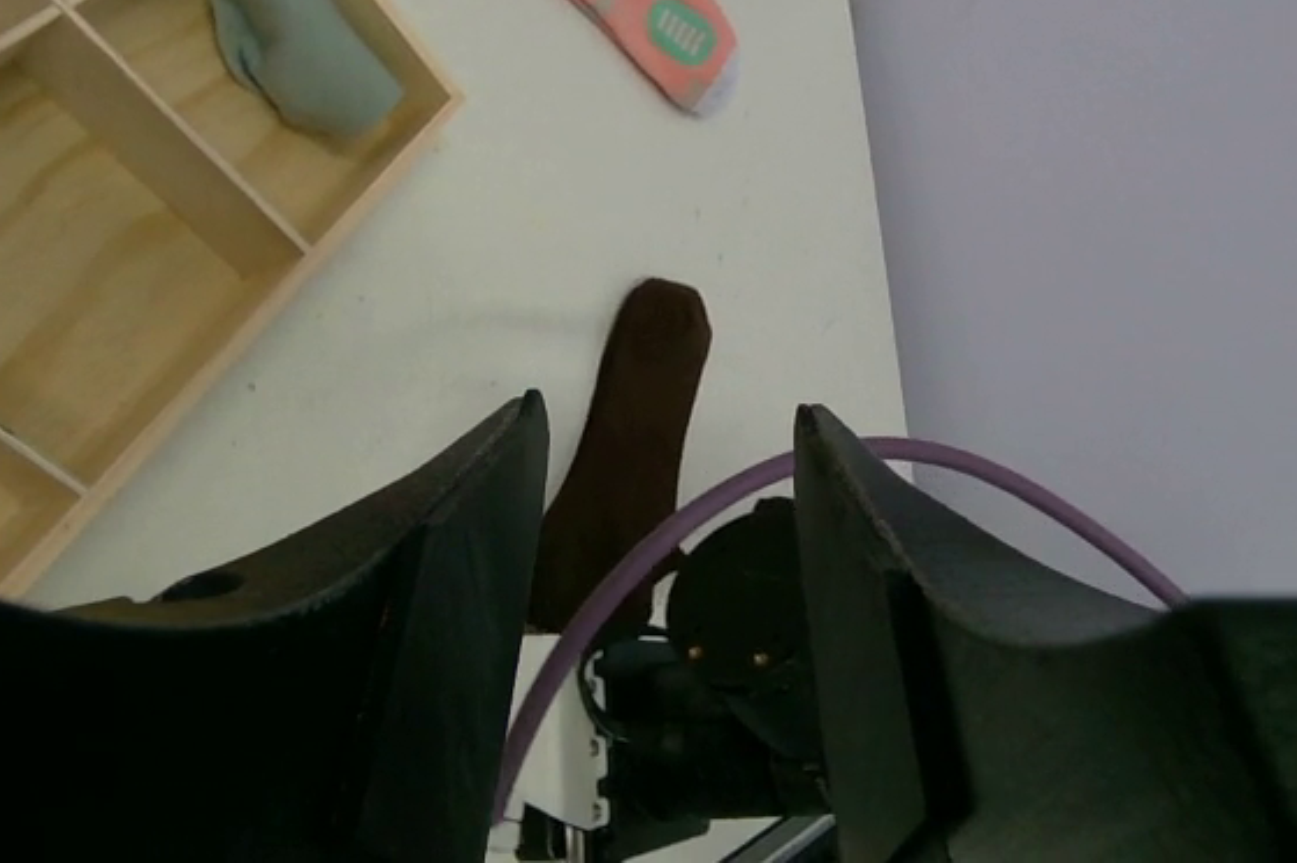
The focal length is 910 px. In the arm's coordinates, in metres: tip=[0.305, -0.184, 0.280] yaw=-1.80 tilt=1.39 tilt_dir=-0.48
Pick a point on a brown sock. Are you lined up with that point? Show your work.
Brown sock: pixel (618, 492)
Where the gripper would land, going straight down: (51, 534)
Error right in the picture ≈ 0.269 m
Error up in the picture ≈ 0.054 m
Picture right, in the arm's axes = (cos(yaw), sin(yaw)) = (cos(-1.80), sin(-1.80)) = (-0.227, -0.974)
Picture up, in the arm's axes = (-sin(yaw), cos(yaw)) = (0.974, -0.227)
Move = error right × picture right + error up × picture up = 0.269 × (-0.227, -0.974) + 0.054 × (0.974, -0.227) = (-0.008, -0.274) m
Target = tip + move = (0.305, -0.184) + (-0.008, -0.274) = (0.297, -0.458) m
Distance to move = √((-0.008)² + (-0.274)²) = 0.274 m
Lined up (within 0.02 m)? 0.274 ≥ 0.02, so no
